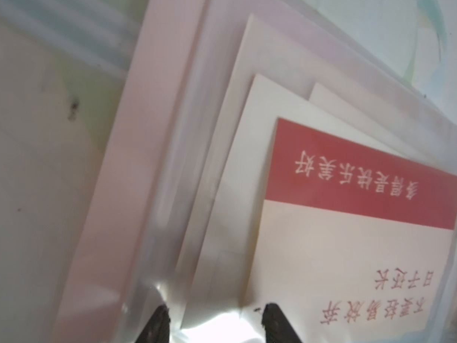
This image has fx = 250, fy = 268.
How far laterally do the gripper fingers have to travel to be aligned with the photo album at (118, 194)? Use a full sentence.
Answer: The lateral move that lines the hand up with the photo album at (118, 194) is 1.3in left.
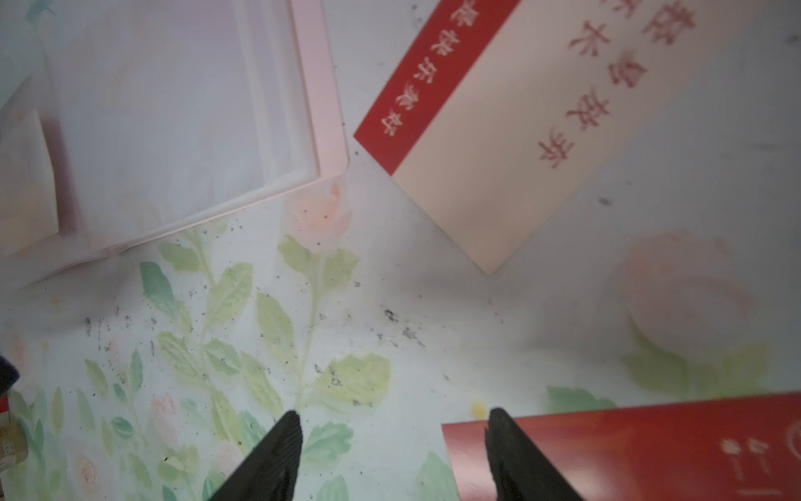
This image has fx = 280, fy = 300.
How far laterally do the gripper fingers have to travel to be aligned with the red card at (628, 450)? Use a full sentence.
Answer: The lateral move that lines the hand up with the red card at (628, 450) is 3.6in right.
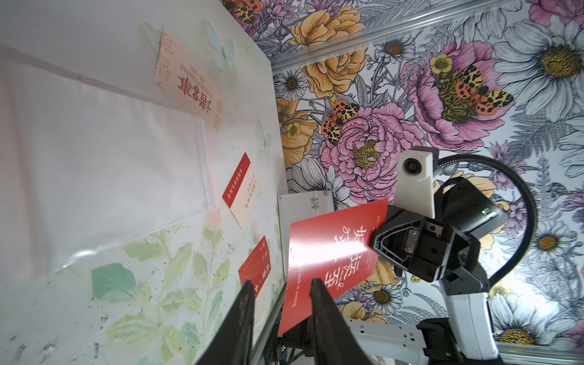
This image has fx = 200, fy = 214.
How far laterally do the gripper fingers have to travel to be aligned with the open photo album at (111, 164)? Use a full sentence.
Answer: The lateral move that lines the hand up with the open photo album at (111, 164) is 6.7in left.
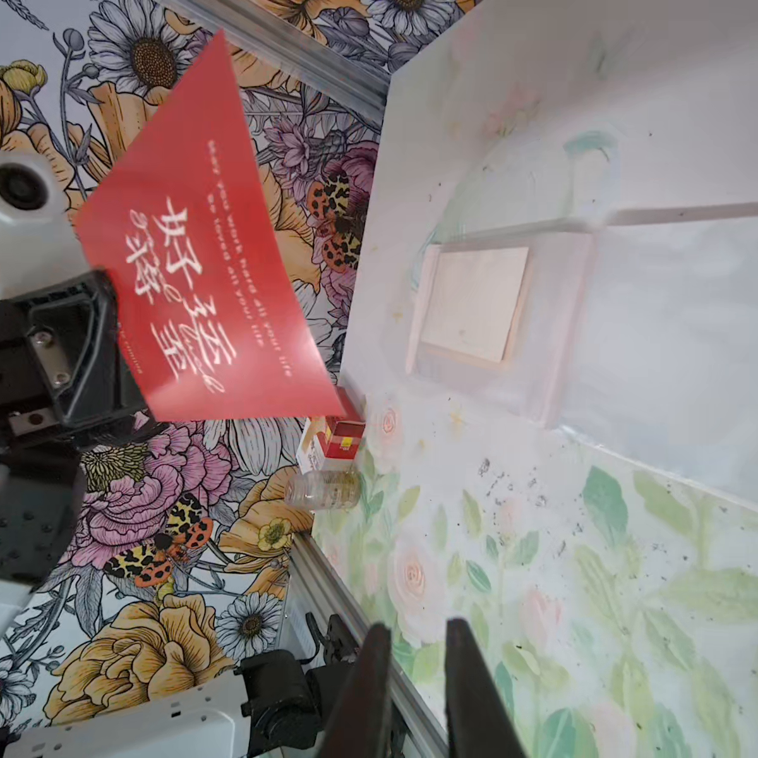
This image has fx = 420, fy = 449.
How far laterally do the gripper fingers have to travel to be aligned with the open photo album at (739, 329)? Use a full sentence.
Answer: The lateral move that lines the hand up with the open photo album at (739, 329) is 7.0in right.
